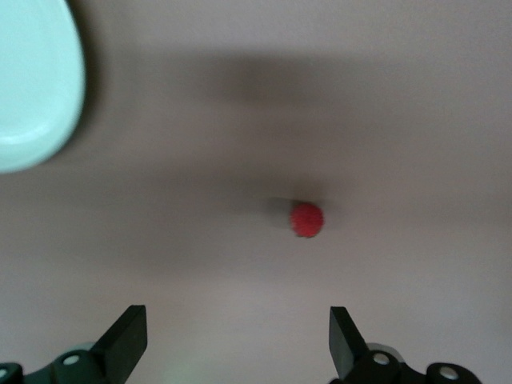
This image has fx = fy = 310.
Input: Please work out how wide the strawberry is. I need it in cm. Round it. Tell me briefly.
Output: Maybe 3 cm.
